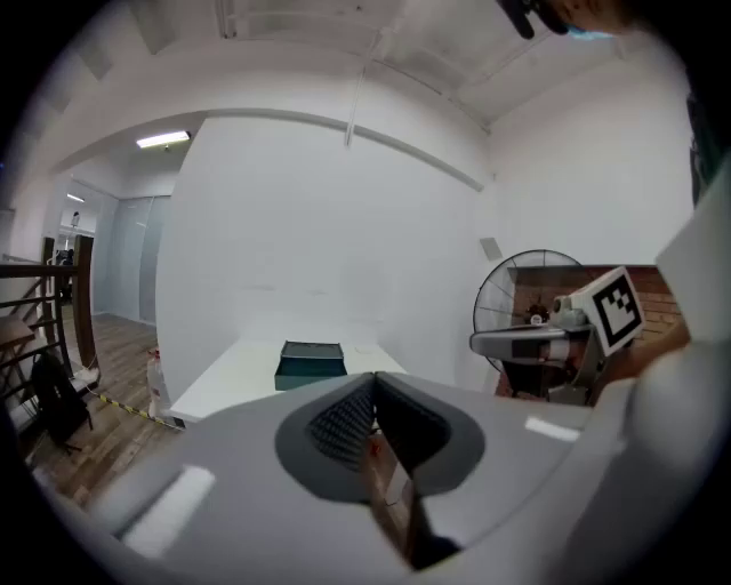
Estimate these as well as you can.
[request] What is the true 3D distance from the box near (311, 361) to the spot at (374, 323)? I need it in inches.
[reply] Approx. 19.2 inches.
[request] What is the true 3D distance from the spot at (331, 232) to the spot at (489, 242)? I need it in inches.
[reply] Approx. 48.4 inches.
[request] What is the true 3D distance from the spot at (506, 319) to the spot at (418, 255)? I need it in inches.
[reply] Approx. 40.5 inches.
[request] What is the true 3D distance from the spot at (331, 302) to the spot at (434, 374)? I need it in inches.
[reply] Approx. 37.6 inches.
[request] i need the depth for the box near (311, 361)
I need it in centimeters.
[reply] Approx. 59.1 centimeters.
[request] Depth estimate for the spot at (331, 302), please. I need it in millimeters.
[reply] Approx. 917 millimeters.
